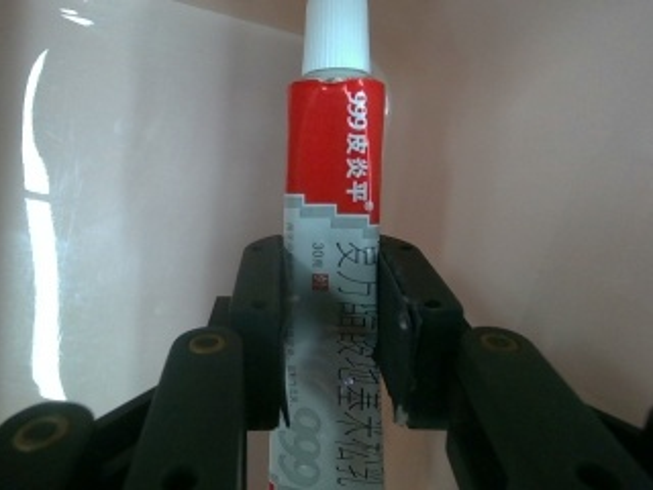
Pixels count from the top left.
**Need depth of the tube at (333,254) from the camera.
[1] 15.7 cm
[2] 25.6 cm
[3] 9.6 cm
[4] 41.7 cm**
[3] 9.6 cm

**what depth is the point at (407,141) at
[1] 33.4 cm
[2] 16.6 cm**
[2] 16.6 cm

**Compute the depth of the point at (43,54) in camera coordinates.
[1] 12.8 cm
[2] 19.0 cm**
[1] 12.8 cm

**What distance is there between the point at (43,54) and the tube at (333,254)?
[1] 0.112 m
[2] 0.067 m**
[1] 0.112 m

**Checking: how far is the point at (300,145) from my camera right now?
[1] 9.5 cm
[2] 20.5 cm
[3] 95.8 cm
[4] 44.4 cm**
[1] 9.5 cm

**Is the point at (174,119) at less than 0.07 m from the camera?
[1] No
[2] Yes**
[1] No

